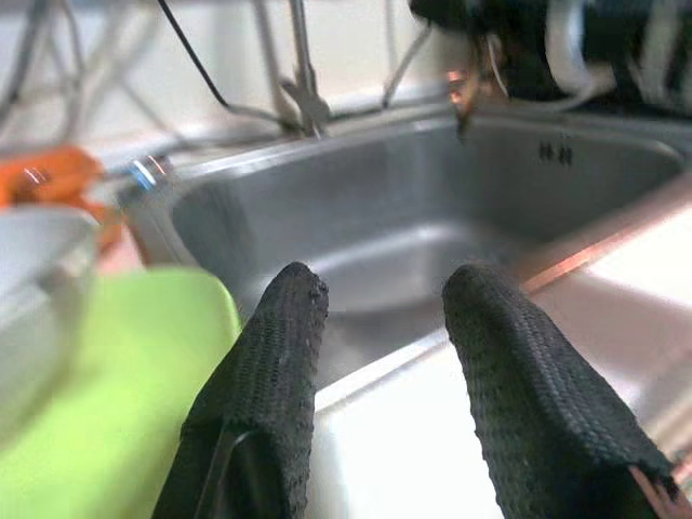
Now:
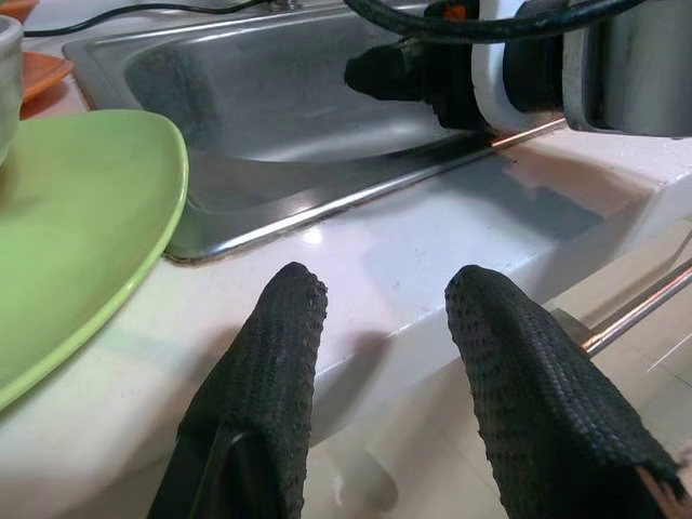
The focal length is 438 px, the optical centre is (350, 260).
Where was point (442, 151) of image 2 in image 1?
hidden
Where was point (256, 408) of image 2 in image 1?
on the gripper
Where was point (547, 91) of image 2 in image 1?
moved
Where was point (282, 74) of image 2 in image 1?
[311, 193]
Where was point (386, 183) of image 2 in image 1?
[426, 333]
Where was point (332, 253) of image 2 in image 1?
[381, 421]
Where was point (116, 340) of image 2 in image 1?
out of view
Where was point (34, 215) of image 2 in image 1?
[96, 391]
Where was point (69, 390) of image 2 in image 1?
out of view
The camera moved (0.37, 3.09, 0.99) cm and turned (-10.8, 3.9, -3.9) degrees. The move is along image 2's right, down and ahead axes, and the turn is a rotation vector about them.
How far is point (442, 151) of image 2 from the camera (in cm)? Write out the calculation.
Match in image 1: hidden, so can't triangulate
Depth by eye: about 21.2 cm
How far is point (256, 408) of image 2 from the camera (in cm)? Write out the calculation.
Match in image 1: it moves with the camera, so can't triangulate
Depth by eye: about 6.1 cm
